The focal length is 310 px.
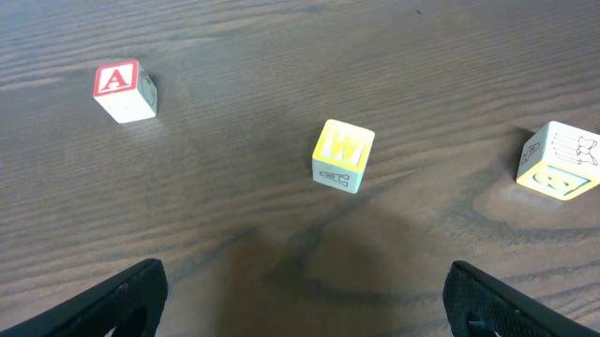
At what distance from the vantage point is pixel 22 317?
169 millimetres

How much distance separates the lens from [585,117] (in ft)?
0.699

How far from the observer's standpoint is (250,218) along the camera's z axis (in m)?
0.190

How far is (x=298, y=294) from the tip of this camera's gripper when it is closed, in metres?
0.082

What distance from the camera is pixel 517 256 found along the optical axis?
0.172 meters

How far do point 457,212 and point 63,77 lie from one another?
326mm

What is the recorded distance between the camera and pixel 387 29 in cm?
26.6

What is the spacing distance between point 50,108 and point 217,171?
0.157 metres

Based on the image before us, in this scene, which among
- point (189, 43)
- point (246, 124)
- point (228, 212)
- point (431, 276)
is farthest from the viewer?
point (189, 43)

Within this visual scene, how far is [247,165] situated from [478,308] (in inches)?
6.29

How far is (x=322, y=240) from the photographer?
18.2 cm

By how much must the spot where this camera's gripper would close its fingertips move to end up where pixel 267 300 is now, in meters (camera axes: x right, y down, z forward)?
(-0.018, 0.039, 0.072)

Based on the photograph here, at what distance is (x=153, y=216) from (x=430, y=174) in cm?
18.1

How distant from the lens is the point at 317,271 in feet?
0.570

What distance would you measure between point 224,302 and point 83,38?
27.8 centimetres

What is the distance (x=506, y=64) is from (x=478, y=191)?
0.395 feet

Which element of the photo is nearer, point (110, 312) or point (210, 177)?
point (110, 312)

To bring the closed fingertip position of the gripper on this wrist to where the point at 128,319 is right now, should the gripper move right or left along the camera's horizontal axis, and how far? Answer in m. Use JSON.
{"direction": "left", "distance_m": 0.045}

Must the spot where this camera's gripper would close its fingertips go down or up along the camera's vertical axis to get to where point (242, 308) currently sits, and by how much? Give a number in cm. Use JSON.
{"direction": "down", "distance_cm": 4.3}

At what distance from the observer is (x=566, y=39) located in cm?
24.9

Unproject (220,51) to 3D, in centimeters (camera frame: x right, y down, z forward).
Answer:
(-7.1, -10.2, 26.3)

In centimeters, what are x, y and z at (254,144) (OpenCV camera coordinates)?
(-3.4, -1.7, 21.6)

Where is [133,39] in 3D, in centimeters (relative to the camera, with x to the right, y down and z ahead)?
(-15.5, -11.9, 27.7)

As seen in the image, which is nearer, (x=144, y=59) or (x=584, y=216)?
(x=584, y=216)

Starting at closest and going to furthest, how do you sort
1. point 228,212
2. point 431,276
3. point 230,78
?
1. point 431,276
2. point 228,212
3. point 230,78

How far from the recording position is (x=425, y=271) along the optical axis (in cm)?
17.1
